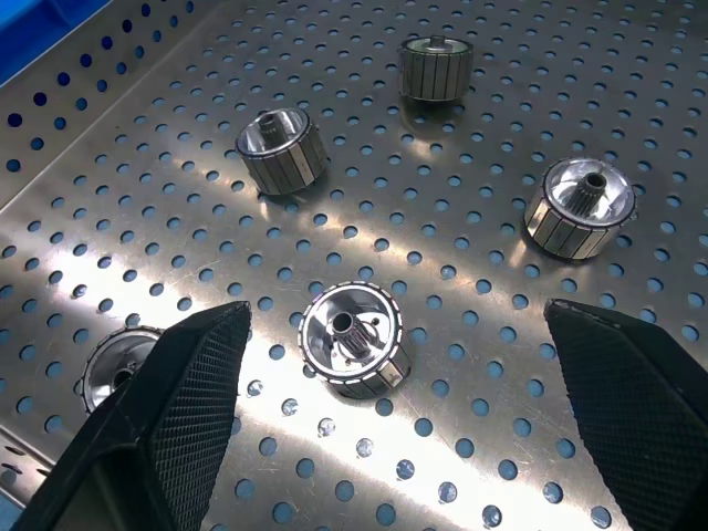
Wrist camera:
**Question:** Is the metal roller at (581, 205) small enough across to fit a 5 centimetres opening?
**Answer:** Yes.

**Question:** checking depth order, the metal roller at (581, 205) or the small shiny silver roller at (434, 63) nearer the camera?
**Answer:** metal roller

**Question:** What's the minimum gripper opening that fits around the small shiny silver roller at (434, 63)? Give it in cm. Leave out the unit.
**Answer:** 3.6

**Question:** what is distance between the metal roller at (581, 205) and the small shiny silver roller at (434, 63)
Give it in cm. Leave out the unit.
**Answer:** 9.8

